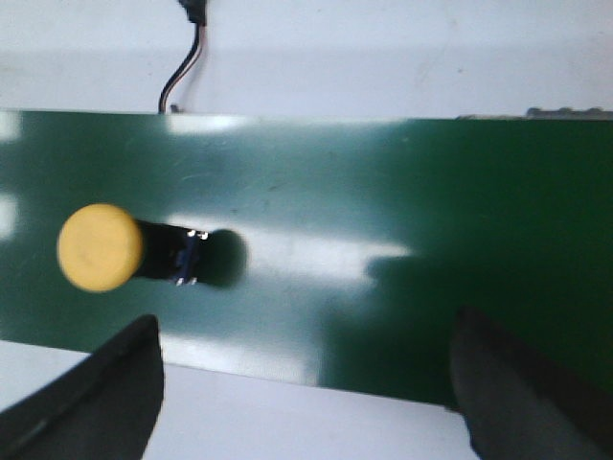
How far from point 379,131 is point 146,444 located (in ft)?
0.644

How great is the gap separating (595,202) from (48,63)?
0.404 metres

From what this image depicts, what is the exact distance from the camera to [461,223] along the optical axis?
0.243 metres

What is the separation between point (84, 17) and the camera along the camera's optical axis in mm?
390

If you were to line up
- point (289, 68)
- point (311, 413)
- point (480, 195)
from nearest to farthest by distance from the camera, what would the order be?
point (480, 195), point (311, 413), point (289, 68)

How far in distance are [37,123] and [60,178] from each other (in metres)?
0.041

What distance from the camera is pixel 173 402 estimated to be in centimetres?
33.9

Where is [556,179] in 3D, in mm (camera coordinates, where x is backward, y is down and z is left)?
(-236, -19, -125)

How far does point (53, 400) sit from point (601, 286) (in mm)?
237

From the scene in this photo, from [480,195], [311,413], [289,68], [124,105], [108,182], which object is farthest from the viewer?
[124,105]

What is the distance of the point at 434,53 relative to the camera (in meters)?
0.327

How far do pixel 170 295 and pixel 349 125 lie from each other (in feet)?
0.459

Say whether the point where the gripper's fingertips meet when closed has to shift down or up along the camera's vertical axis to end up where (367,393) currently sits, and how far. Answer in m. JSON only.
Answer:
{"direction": "down", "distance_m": 0.058}

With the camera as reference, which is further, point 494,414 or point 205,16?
point 205,16

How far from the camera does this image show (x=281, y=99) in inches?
13.59

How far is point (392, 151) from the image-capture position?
0.834 feet

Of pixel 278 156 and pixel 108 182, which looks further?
pixel 108 182

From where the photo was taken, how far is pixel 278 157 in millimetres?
266

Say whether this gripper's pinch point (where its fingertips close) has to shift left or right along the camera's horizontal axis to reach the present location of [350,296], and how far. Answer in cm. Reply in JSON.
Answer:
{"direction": "right", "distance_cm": 2.2}

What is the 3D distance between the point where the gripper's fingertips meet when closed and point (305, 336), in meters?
0.140

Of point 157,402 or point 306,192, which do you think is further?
point 306,192

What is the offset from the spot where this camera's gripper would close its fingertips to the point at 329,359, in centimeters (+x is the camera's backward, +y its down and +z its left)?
(-13.3, 4.2, -1.0)

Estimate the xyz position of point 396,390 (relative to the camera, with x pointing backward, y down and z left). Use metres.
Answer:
(-0.241, 0.087, -0.047)

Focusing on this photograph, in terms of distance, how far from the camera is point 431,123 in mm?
251

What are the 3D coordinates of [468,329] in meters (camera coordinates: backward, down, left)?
(-0.102, 0.024, -0.036)

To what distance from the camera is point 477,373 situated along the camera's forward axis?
100 mm

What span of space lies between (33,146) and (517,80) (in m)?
0.316
